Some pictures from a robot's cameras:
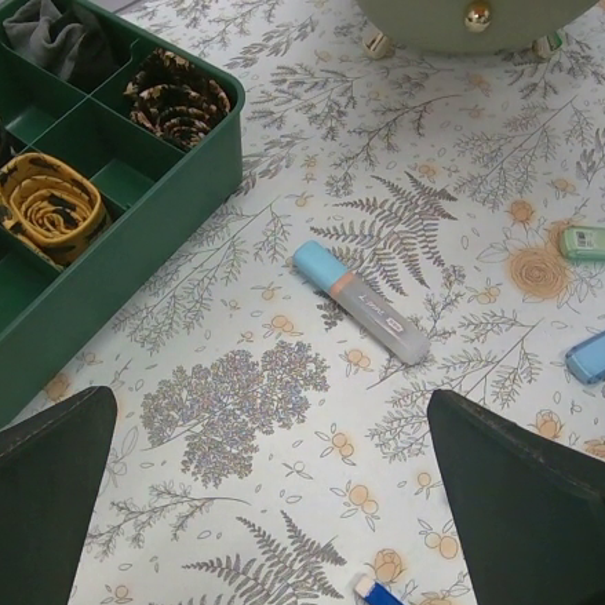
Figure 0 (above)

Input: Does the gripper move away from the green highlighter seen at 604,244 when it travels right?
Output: no
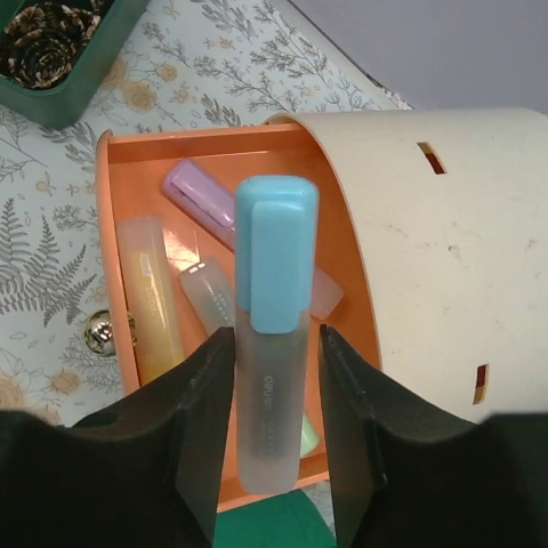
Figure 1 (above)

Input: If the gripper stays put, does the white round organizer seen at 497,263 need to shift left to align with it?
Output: yes
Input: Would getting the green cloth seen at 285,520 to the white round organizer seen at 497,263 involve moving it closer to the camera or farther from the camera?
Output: closer
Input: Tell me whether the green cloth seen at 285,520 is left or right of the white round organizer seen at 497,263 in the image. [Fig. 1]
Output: left
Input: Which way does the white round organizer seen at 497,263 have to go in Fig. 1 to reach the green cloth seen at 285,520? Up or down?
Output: down
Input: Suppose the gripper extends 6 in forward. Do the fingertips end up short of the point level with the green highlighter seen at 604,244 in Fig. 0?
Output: yes
